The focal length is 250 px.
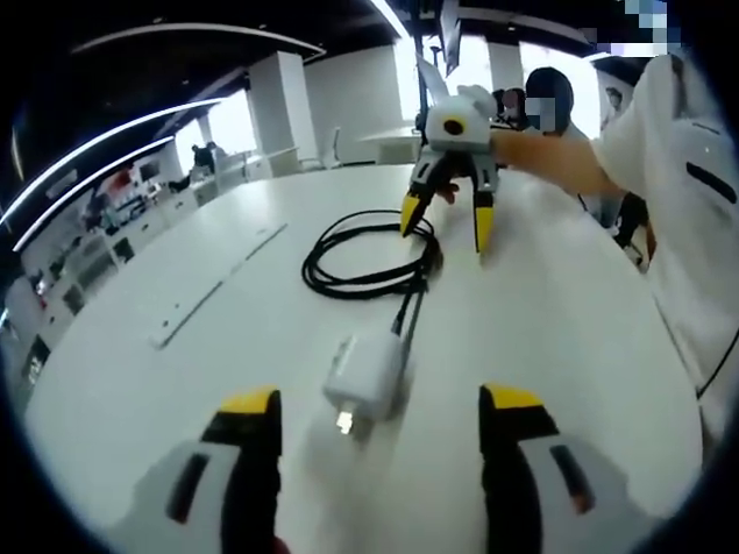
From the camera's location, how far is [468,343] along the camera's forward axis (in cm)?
17.1

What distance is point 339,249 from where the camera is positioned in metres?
0.313

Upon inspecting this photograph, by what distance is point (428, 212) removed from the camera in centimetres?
37.5

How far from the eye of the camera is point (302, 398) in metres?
0.152

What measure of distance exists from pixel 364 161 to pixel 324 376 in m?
4.475

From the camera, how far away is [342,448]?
12.0 cm

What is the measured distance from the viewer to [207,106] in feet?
11.846

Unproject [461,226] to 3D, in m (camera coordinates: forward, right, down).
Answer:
(0.324, 0.130, -0.072)

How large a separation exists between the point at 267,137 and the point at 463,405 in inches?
182.23

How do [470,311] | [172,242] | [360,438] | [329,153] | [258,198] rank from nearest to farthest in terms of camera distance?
[360,438] → [470,311] → [172,242] → [258,198] → [329,153]

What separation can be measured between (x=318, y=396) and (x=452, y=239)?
0.241 metres

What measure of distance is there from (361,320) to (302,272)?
0.101m

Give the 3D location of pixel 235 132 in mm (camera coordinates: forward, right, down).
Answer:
(3824, -2763, -2964)

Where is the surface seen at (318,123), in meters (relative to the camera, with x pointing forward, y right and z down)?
(3.795, -0.954, -2.802)

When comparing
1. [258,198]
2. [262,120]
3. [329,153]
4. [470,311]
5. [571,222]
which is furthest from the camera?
[262,120]

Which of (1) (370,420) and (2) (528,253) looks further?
(2) (528,253)

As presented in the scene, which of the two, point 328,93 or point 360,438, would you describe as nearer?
point 360,438

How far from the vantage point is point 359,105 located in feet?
11.593

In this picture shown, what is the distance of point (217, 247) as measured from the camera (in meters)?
0.393

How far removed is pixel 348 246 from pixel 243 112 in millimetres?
5239

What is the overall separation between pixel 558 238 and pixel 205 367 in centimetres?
45.4

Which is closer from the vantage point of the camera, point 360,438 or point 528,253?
point 360,438

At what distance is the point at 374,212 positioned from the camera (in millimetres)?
386
